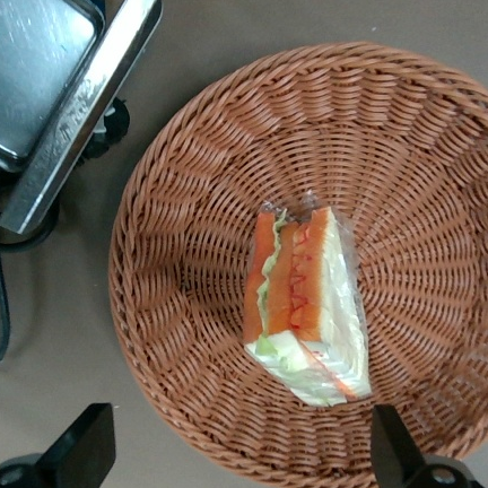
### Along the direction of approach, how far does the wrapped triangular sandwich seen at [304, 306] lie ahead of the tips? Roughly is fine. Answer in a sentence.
Moving straight along its axis, the tool tip reaches the level of the wrapped triangular sandwich seen at [304, 306] after 2 inches.

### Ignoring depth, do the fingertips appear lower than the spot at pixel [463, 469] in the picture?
No.

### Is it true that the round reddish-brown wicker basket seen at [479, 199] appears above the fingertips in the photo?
Yes.

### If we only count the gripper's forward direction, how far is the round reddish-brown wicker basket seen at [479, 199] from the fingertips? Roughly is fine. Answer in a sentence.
Depth-wise, along the approach, the round reddish-brown wicker basket seen at [479, 199] lies in front of the fingers by 6 inches.

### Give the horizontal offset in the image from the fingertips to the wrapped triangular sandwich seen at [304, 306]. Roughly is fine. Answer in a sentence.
In the left-right direction, the wrapped triangular sandwich seen at [304, 306] is displaced from the claw by 1 inch to the right.

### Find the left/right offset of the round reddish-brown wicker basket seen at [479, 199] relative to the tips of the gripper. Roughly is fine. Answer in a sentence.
Relative to the jaws, the side-to-side position of the round reddish-brown wicker basket seen at [479, 199] is 6 inches to the right.

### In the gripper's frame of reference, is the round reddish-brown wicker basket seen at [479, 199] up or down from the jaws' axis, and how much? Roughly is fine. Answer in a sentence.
For the arm to point straight at the round reddish-brown wicker basket seen at [479, 199], its up/down shift in the gripper's frame is 3 inches up.

